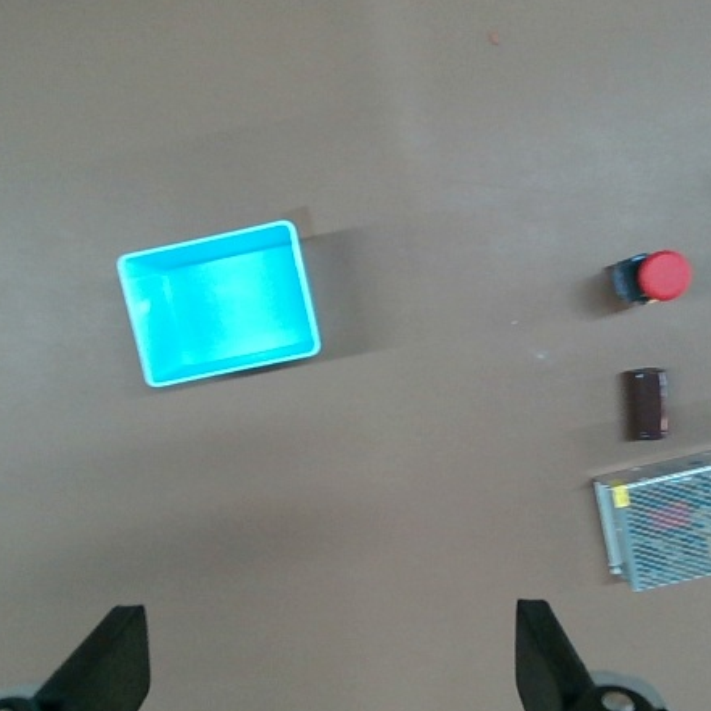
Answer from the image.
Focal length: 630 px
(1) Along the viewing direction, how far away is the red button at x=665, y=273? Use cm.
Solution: Close to 48.3 cm.
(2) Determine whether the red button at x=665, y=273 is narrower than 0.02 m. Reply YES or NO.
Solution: NO
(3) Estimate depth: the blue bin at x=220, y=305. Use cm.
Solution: About 57.0 cm from the camera.
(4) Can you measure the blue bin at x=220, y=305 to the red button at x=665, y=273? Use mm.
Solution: I'd say 377 mm.
